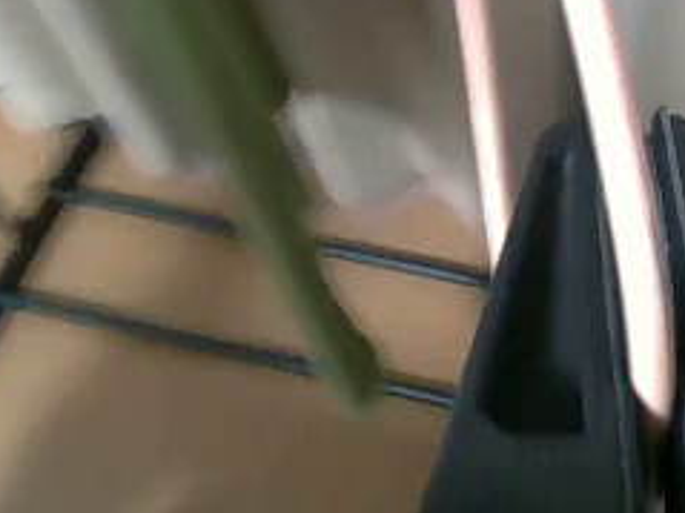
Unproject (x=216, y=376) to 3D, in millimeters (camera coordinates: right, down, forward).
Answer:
(-145, 145, 1223)

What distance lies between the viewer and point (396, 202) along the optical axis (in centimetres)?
124.2

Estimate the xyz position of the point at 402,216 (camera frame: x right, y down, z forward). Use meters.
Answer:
(0.082, -0.052, 1.234)

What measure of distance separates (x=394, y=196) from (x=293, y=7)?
337mm

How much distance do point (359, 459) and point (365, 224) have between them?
11.63 inches

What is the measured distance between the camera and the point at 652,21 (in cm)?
85.9

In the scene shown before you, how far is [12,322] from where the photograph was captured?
51.63 inches

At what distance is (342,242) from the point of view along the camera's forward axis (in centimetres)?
123.6

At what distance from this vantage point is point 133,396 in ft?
4.07

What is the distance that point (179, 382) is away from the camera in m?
1.23

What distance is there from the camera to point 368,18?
1028 mm

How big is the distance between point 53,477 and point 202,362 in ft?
0.69

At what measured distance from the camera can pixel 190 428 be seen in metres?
1.21

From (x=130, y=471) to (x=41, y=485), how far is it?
0.10 metres

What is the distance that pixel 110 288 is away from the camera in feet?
4.20

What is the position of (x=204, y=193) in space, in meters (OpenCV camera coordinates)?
(-0.175, -0.087, 1.321)
